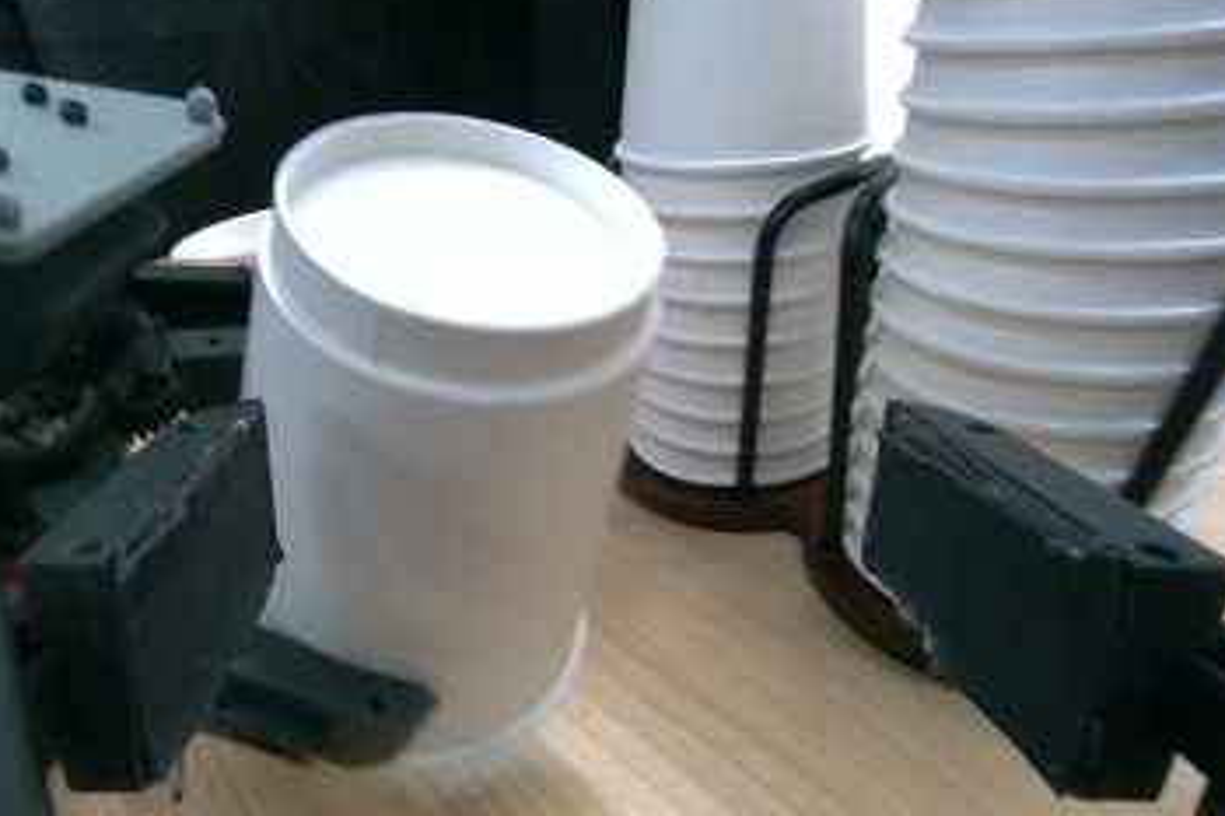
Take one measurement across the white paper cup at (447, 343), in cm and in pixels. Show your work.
Actual size ≈ 9.9 cm
Endpoints: (379, 670), (493, 125)
Size in pixels = √((493 − 379)² + (670 − 125)²) = 557 px
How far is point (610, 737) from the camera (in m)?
0.220
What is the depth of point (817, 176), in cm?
23.2
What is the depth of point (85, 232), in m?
0.132
